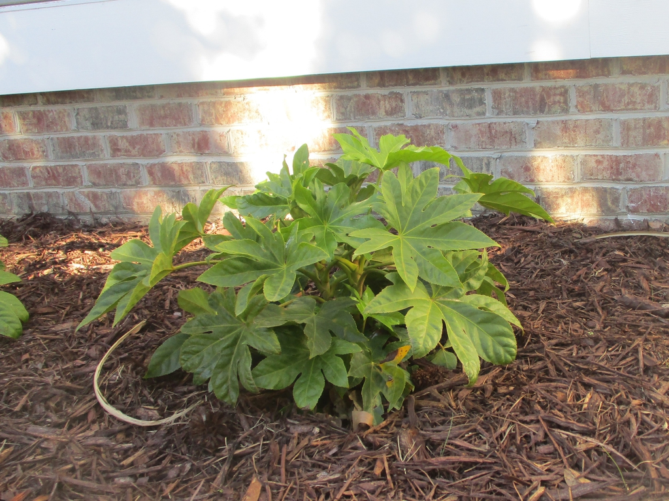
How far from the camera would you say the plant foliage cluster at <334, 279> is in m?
1.73 metres
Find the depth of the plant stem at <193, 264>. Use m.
1.63 metres
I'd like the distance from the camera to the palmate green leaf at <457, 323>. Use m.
1.54 metres
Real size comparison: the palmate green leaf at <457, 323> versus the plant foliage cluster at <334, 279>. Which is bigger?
The plant foliage cluster
